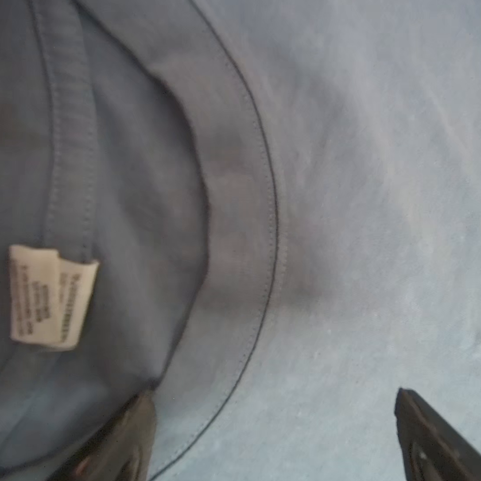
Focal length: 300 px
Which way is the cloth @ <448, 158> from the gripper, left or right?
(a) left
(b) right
(b) right

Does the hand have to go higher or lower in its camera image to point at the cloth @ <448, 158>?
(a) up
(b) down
(a) up

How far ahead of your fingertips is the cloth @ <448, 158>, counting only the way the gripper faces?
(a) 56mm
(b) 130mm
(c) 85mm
(c) 85mm

